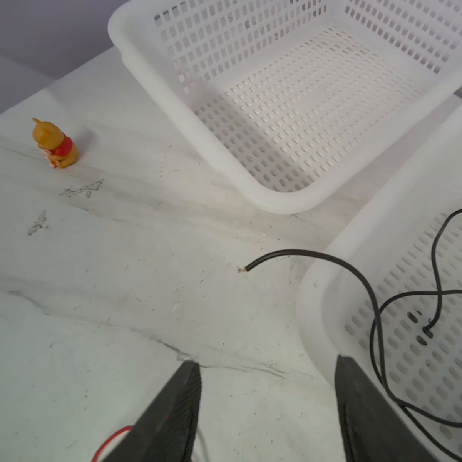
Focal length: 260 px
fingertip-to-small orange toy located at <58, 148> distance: 32 cm
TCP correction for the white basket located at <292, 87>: 4 cm right, then 8 cm up
